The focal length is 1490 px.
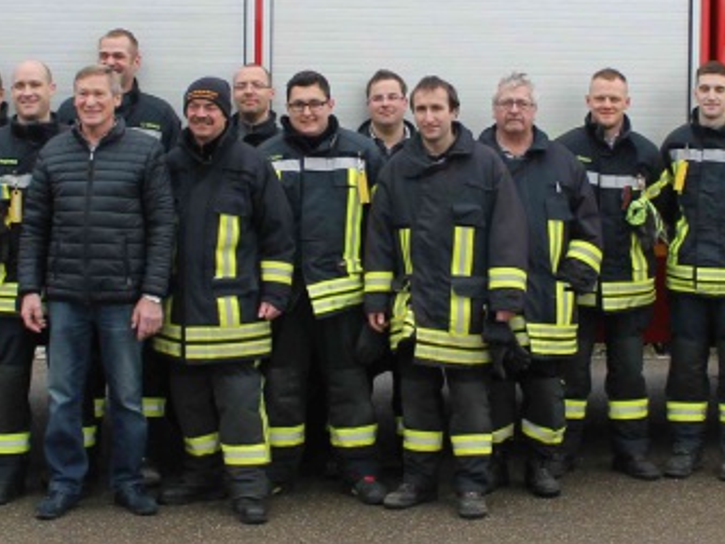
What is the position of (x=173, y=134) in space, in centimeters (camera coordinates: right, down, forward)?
(-78, -57, 617)

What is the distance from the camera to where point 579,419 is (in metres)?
6.36

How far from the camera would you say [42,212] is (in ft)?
18.7

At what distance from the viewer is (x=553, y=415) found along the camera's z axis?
6.04 m

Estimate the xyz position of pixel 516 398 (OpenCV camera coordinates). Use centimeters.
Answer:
(65, 52, 631)

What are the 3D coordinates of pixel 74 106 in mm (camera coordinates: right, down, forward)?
(-1122, -646, 5838)

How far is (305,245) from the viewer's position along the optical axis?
5.89 metres

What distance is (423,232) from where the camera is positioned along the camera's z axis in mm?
5672

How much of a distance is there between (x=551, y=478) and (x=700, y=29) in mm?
2040

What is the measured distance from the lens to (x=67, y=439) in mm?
5859

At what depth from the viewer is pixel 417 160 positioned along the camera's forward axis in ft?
18.7

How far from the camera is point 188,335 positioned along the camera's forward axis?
5.76 m

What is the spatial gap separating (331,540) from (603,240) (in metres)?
1.64

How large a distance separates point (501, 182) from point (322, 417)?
1463 mm

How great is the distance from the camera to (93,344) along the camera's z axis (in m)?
5.91

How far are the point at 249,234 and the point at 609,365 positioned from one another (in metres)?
1.70

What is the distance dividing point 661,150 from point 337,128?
1365mm

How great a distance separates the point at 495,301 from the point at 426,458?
787 mm
